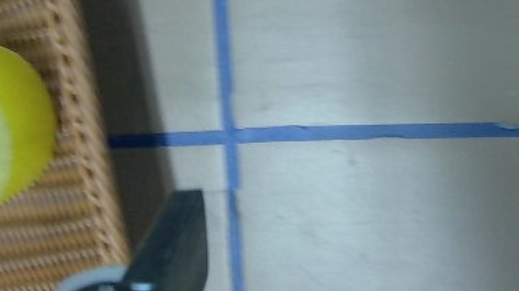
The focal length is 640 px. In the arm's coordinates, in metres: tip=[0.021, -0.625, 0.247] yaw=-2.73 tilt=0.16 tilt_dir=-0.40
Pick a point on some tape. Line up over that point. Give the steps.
Tape: pixel (7, 98)
Going straight down, the gripper lands at: (417, 75)
Offset right in the picture: about -0.242 m
Offset up in the picture: about -0.008 m
Picture right, in the arm's axes = (cos(yaw), sin(yaw)) = (cos(-2.73), sin(-2.73)) = (-0.916, -0.400)
Picture up, in the arm's axes = (-sin(yaw), cos(yaw)) = (0.400, -0.916)
Move = offset right * picture right + offset up * picture up = -0.242 * (-0.916, -0.400) + (-0.008) * (0.400, -0.916) = (0.218, 0.104) m
Goal = tip + move = (0.021, -0.625) + (0.218, 0.104) = (0.239, -0.521) m
Distance to move = sqrt(0.218^2 + 0.104^2) = 0.242 m
Lined up to begin with (within 0.02 m)? 0.242 >= 0.02, so no
